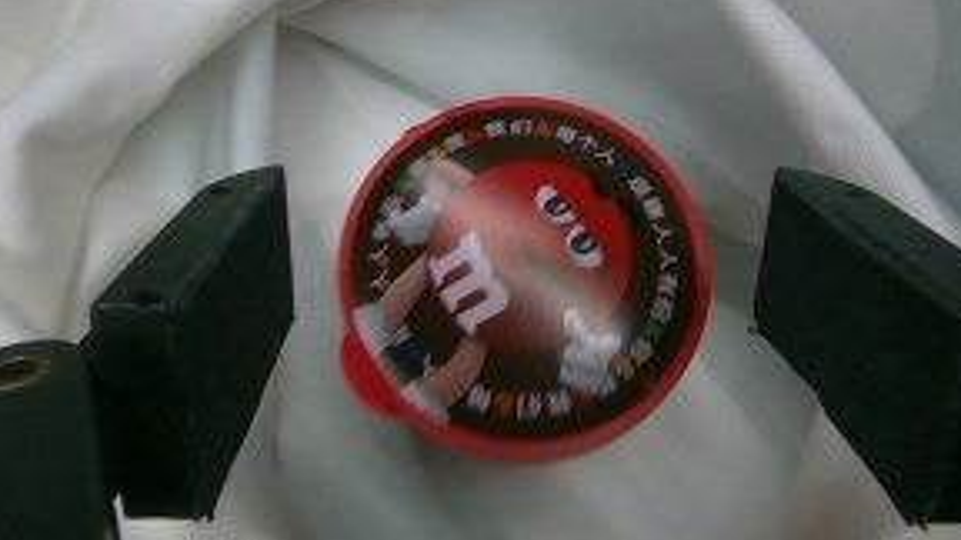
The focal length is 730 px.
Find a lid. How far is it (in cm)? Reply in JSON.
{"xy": [525, 265], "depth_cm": 12.0}
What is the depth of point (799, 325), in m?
0.081
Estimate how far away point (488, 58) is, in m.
0.193
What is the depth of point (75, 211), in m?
0.161
